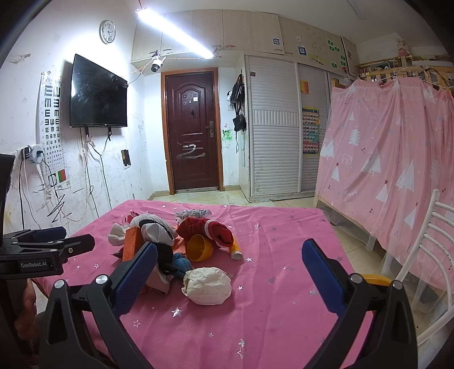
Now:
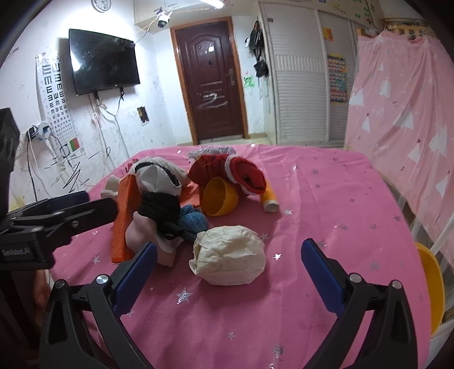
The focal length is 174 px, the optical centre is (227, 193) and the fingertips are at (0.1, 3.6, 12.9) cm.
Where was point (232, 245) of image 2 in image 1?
[209, 278]
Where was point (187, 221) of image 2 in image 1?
[178, 264]
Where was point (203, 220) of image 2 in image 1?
[188, 264]
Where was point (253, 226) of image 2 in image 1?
[223, 268]
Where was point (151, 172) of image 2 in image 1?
[154, 228]
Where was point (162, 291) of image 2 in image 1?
[161, 309]
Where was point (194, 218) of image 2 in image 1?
[183, 262]
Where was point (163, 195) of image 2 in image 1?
[162, 245]
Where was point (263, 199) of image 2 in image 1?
[230, 250]
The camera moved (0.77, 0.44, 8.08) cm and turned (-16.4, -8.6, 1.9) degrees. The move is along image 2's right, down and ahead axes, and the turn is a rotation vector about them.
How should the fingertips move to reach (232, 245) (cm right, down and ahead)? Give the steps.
Same point in image 1: (209, 278)
Lens distortion: too large to triangulate
Depth ≈ 11.5 cm
Right of the camera = (x - centre x) * depth / focal length = (232 - 227) * 11.5 / 174 = 0.3 cm
Down from the camera = (y - centre y) * depth / focal length = (245 - 193) * 11.5 / 174 = 3.4 cm
Offset = (right, down, depth) - fingertips = (0.3, 3.4, 11.5) - (0.1, 3.6, 12.9) = (0.2, -0.2, -1.4) cm
Between the fingers? yes
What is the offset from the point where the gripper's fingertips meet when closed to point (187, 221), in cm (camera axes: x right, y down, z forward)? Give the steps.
Same point in image 1: (178, 264)
Lens distortion: too large to triangulate
Depth ≈ 15.0 cm
Right of the camera ≈ -3.6 cm
Down from the camera ≈ 2.5 cm
Offset = (right, down, depth) - fingertips = (-3.6, 2.5, 15.0) - (0.1, 3.6, 12.9) = (-3.7, -1.1, 2.1) cm
Between the fingers? no
